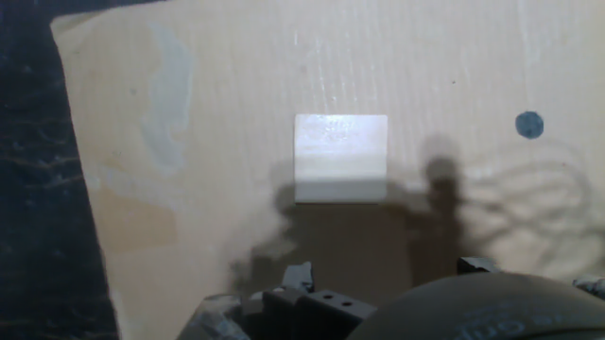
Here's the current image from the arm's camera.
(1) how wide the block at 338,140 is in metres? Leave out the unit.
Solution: 0.058
